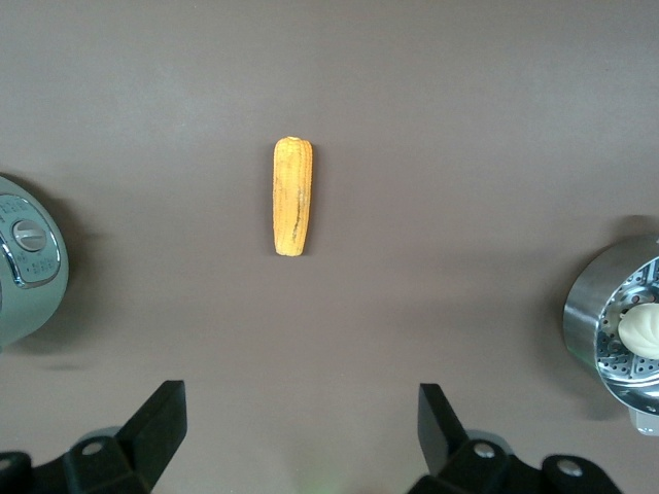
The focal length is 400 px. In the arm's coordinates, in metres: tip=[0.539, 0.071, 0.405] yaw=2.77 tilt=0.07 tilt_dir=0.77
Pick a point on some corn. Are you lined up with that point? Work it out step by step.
Corn: pixel (293, 154)
Spot straight below the gripper: (330, 238)
Error right in the picture ≈ -0.042 m
Error up in the picture ≈ 0.113 m
Picture right, in the arm's axes = (cos(yaw), sin(yaw)) = (cos(2.77), sin(2.77)) = (-0.932, 0.363)
Picture up, in the arm's axes = (-sin(yaw), cos(yaw)) = (-0.363, -0.932)
Move = error right × picture right + error up × picture up = -0.042 × (-0.932, 0.363) + 0.113 × (-0.363, -0.932) = (-0.002, -0.121) m
Goal = tip + move = (0.539, 0.071) + (-0.002, -0.121) = (0.537, -0.050) m
Distance to move = √((-0.002)² + (-0.121)²) = 0.121 m
Lined up (within 0.02 m)? 0.121 ≥ 0.02, so no
